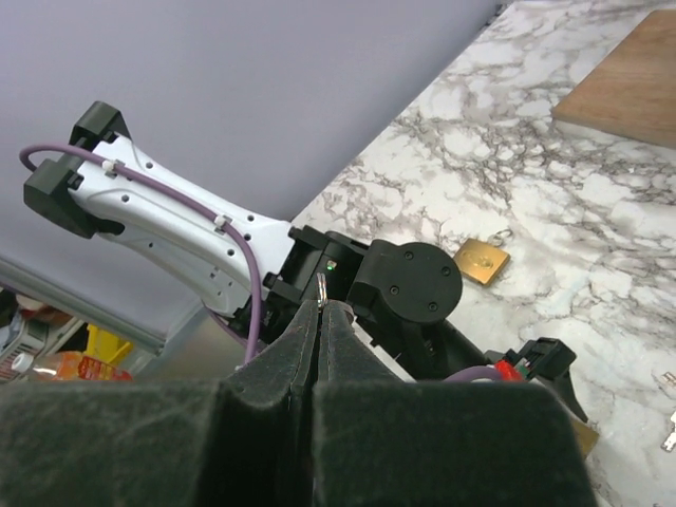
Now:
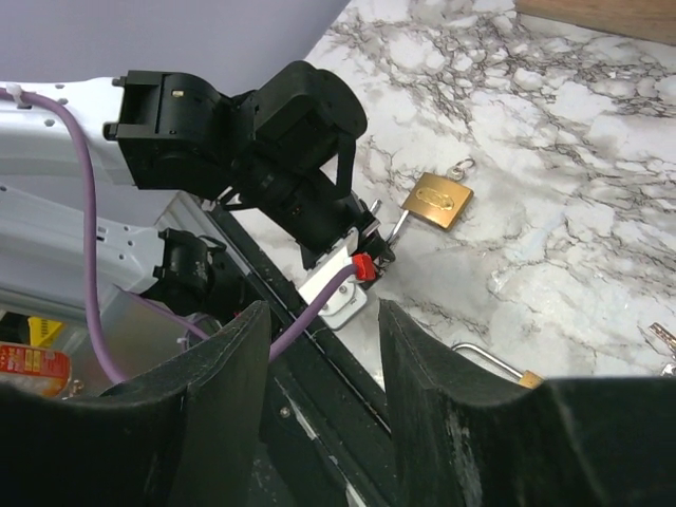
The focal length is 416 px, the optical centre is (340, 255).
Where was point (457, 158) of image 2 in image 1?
[497, 229]
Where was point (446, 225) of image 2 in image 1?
[484, 281]
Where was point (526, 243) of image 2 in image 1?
[555, 300]
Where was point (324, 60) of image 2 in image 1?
[387, 146]
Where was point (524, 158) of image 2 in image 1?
[555, 232]
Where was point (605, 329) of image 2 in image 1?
[623, 375]
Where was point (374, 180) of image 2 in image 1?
[424, 242]
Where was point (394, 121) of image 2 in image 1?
[444, 197]
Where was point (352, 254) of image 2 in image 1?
moved
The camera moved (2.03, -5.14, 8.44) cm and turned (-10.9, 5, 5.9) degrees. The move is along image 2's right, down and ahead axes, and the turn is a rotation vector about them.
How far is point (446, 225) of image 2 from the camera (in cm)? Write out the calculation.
In image 1: (484, 281)
Lens distortion: small
Corrected for the turn = (484, 281) rotated by (10.9, -5, -5.9) degrees = (443, 189)
Shift in y = 189 − 225 = -36 px
Pixels from centre = 189 − 255 = -66 px
Depth = (focal length × move down − pixels from centre × move ahead) ÷ shift = (416 × (-5.14) − (-66) × 8.44) ÷ (-36) = (-2138.24 − (-557.04)) ÷ (-36) = -1581.2 ÷ (-36) = 43.9 cm
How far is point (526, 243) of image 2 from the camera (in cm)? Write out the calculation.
In image 1: (555, 300)
Lens distortion: small
Corrected for the turn = (555, 300) rotated by (10.9, -5, -5.9) degrees = (511, 201)
Shift in y = 201 − 243 = -42 px
Pixels from centre = 201 − 255 = -54 px
Depth = (focal length × move down − pixels from centre × move ahead) ÷ shift = (416 × (-5.14) − (-54) × 8.44) ÷ (-42) = (-2138.24 − (-455.76)) ÷ (-42) = -1682.48 ÷ (-42) = 40.1 cm
